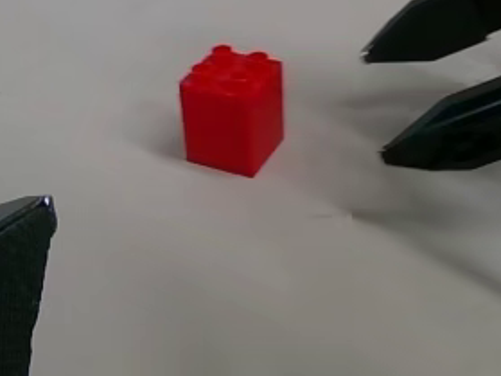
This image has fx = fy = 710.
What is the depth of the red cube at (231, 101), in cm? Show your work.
Real span ~ 4.7 cm
Edges: (231, 49), (231, 171)
Span in pixels = 171 - 49 = 122 px
Depth = focal length * real span / span in pixels = 710 * 4.7 / 122 = 27.4 cm
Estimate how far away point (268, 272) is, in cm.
23.9
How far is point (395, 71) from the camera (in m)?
0.333
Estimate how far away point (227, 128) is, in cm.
26.8
